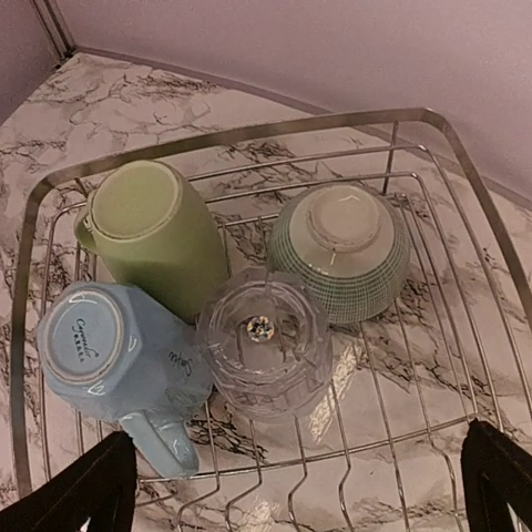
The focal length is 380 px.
Would an arrow drawn from the gripper pointing toward the green cup aim to the right or left?
Left.
To bring the light blue mug to the middle of the view, should the image content be dragged right or left?
Right.
In the camera's view, which way, left or right, should the light blue mug be pushed to move it away from the gripper?
Left.
Which side border of the image, left or right, has more space between it and the green cup?
Right.
